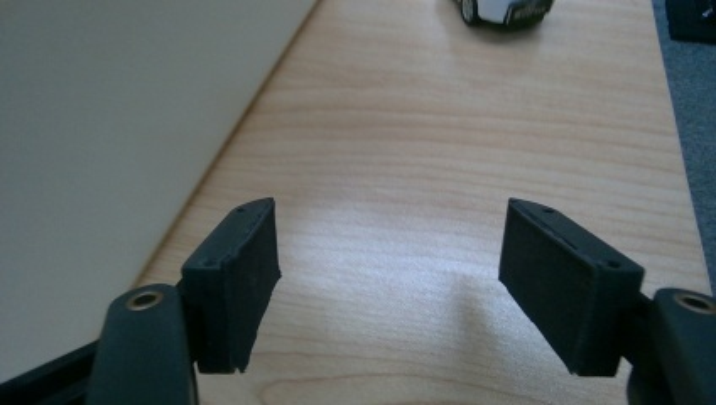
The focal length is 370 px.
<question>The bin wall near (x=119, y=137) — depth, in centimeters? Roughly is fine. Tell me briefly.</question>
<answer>The camera sees the bin wall near (x=119, y=137) at a depth of 11cm.</answer>
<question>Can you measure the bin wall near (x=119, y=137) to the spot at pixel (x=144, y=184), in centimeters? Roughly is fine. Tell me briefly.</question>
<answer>The distance from the bin wall near (x=119, y=137) to the spot at pixel (x=144, y=184) is 2cm.</answer>
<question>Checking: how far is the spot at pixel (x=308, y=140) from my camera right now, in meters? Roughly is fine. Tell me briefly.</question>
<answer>From the viewpoint of this photo, the spot at pixel (x=308, y=140) is 0.16m away.</answer>
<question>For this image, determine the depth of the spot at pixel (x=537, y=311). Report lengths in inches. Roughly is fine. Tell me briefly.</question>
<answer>The z-distance from the camera to the spot at pixel (x=537, y=311) is 3in.</answer>
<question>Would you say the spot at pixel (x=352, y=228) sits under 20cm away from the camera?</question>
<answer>Yes.</answer>
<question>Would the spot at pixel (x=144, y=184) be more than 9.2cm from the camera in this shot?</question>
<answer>Yes.</answer>
